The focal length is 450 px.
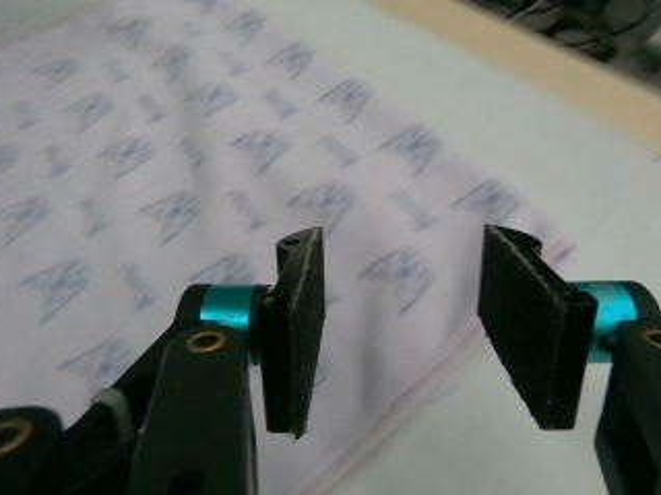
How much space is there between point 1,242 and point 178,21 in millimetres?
196

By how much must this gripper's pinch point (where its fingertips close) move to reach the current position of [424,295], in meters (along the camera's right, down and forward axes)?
(0.028, 0.014, 0.091)

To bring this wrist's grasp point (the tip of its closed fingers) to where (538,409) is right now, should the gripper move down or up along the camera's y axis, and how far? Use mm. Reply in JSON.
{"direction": "down", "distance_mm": 21}

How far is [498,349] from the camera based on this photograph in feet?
0.311

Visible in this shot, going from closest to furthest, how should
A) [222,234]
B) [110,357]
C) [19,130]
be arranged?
[110,357] < [222,234] < [19,130]

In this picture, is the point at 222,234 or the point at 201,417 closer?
the point at 201,417

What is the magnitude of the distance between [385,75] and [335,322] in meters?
0.172

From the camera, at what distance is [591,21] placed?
127.5cm

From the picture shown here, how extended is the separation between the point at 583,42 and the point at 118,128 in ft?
4.529

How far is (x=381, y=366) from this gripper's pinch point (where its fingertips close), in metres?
0.087

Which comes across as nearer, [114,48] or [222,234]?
[222,234]

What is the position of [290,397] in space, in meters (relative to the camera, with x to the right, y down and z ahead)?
(-0.007, 0.026, 0.079)

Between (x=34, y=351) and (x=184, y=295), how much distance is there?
16.3 cm

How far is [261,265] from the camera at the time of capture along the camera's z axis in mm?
218

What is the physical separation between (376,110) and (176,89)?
0.125 meters

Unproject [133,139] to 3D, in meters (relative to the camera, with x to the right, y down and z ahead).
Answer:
(-0.116, -0.064, 0.270)

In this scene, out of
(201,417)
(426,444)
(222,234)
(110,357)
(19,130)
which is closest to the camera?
(201,417)

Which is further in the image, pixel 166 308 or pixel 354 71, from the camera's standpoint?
pixel 354 71

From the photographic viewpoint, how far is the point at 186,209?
0.788ft

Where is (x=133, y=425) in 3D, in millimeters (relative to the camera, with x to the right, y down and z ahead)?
(-30, 27, 69)

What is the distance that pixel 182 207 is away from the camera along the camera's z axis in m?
0.241

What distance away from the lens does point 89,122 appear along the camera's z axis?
27.6 centimetres

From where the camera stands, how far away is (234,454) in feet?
0.168

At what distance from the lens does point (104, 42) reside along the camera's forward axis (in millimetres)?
323

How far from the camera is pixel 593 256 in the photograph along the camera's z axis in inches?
8.10

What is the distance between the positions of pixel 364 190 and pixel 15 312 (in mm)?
177

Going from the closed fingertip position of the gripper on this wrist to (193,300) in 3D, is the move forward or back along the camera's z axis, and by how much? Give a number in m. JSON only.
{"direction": "back", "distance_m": 0.028}
